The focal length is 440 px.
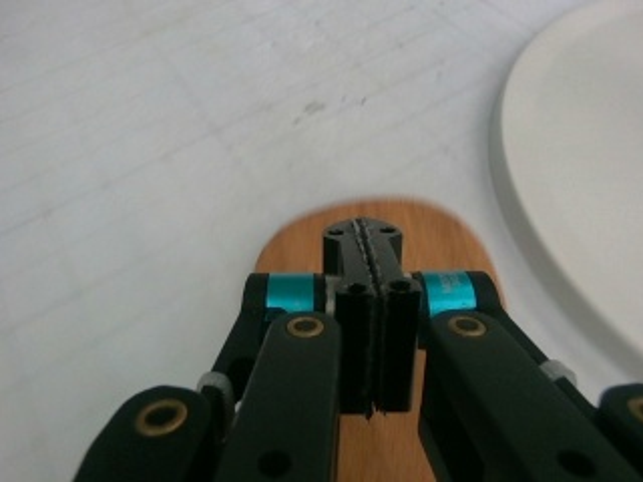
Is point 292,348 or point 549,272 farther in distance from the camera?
point 549,272

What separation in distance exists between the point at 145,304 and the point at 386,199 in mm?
90

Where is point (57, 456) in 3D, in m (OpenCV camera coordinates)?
(-0.073, 0.060, 0.119)

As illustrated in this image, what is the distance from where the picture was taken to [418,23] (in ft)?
0.69

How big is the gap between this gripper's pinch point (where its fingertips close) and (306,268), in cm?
2.7

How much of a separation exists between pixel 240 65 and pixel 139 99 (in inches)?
1.86

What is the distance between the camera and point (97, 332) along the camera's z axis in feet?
0.45

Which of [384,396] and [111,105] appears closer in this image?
[384,396]

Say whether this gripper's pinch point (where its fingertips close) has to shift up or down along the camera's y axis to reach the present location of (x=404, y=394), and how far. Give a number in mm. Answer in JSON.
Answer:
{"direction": "down", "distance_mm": 20}

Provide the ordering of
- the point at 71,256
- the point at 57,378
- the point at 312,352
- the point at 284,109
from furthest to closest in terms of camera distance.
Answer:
the point at 284,109 → the point at 71,256 → the point at 57,378 → the point at 312,352

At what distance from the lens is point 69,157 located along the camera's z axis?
17.4 centimetres

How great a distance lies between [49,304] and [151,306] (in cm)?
3.5

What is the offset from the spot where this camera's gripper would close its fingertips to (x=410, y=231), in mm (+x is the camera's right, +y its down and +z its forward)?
(23, -9, 34)

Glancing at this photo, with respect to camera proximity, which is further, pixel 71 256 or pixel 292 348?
pixel 71 256

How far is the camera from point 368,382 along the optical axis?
0.07 metres

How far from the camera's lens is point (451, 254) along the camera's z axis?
13.9 cm

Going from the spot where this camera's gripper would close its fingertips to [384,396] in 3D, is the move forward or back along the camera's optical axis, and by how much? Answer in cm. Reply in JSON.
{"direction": "back", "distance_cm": 3.8}

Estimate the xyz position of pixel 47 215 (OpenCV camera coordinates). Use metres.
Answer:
(-0.102, -0.009, 0.160)

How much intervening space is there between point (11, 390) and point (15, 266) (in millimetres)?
44

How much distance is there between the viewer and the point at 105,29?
0.708ft

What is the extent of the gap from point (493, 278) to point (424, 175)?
46 mm

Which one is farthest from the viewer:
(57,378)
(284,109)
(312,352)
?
(284,109)

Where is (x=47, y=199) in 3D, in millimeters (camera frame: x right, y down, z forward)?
(-104, -16, 163)

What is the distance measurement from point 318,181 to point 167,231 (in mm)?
58

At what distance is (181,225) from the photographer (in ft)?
0.51

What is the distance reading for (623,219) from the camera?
0.452 ft

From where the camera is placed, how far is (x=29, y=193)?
16.5cm
